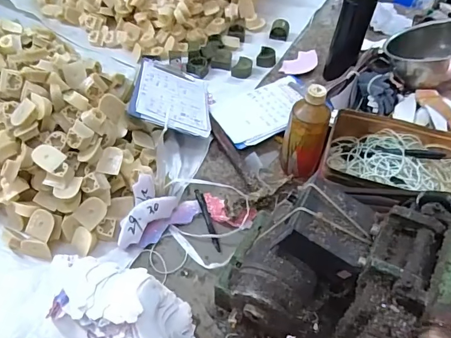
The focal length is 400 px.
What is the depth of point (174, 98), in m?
0.82
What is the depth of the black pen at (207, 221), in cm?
69.9
